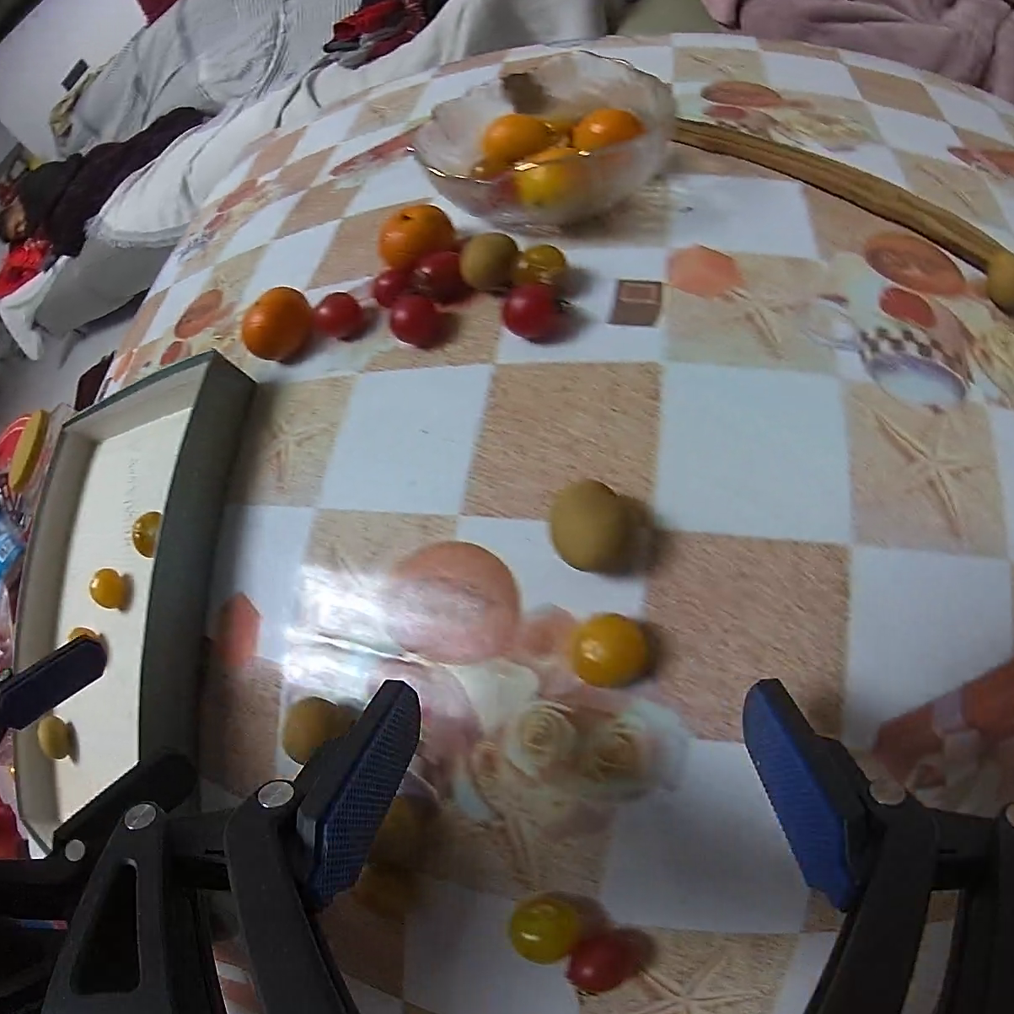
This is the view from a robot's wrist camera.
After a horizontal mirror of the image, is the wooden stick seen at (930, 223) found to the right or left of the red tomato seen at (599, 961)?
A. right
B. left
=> B. left
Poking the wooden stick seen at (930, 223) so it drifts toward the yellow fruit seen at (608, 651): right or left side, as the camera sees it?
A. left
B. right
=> B. right
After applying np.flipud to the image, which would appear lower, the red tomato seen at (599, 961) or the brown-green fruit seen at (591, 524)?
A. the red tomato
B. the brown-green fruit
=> B. the brown-green fruit
